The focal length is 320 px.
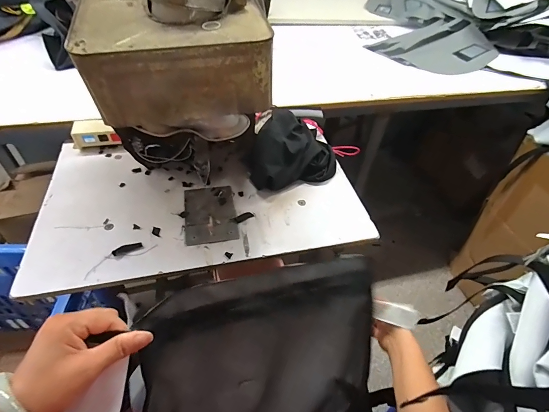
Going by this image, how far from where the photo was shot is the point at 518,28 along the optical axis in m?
1.043

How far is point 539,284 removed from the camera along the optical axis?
16.17 inches

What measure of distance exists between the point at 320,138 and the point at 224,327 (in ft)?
1.706

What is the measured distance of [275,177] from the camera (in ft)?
2.096

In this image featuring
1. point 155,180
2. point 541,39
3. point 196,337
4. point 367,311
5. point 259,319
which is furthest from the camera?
point 541,39

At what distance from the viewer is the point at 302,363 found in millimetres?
471

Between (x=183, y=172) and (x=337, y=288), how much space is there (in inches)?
15.81

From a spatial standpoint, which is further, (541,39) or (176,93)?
(541,39)

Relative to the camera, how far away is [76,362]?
0.935 feet

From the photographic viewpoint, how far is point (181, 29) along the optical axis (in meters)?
0.407

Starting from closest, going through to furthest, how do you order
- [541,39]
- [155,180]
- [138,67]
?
[138,67], [155,180], [541,39]

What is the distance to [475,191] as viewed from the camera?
131.2 centimetres

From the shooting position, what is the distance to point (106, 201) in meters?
0.619

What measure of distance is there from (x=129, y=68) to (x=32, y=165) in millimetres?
1214

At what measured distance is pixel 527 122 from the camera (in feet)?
3.979

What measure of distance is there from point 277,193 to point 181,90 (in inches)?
12.03

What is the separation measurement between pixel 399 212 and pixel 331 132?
0.572 meters

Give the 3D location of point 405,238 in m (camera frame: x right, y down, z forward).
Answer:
(0.602, 0.151, 1.435)

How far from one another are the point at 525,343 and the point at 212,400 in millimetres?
413

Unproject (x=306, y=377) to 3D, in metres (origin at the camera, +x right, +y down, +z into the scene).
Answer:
(0.048, 0.255, 0.468)

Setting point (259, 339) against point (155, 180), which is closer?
point (259, 339)

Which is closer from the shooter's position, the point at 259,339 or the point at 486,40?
the point at 259,339

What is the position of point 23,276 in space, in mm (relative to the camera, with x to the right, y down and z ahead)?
(-389, 110, 501)
